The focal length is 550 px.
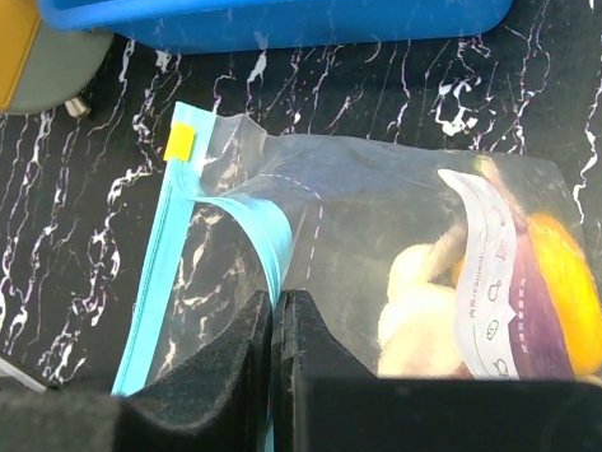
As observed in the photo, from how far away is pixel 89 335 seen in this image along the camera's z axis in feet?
1.77

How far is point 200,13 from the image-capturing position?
40.6 centimetres

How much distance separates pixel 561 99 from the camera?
14.18 inches

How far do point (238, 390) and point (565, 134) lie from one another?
1.109 feet

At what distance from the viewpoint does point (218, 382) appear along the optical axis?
0.281 ft

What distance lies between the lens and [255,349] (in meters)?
0.11

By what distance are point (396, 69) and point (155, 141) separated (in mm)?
248

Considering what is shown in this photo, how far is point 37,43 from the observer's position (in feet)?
1.68

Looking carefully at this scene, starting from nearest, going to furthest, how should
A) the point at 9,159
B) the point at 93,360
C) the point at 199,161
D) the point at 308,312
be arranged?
1. the point at 308,312
2. the point at 199,161
3. the point at 93,360
4. the point at 9,159

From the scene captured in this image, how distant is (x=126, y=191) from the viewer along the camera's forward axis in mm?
551

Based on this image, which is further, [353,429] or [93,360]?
[93,360]

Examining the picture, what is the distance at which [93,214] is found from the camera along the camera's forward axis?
1.866 feet

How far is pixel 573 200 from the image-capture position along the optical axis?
34.6 centimetres

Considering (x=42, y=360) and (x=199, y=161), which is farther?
(x=42, y=360)

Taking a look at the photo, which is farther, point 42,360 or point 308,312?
point 42,360

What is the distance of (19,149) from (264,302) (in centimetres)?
62.1

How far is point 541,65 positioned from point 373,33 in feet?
0.40

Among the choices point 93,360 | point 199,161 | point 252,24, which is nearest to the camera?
point 199,161

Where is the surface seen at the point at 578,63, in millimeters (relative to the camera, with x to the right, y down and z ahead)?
(182, -107, 360)

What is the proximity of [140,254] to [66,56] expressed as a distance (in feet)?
0.67

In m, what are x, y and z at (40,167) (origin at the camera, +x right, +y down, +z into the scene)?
(-0.297, -0.066, 0.629)

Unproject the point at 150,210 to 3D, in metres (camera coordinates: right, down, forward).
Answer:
(-0.143, -0.014, 0.528)

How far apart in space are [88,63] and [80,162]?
0.343ft
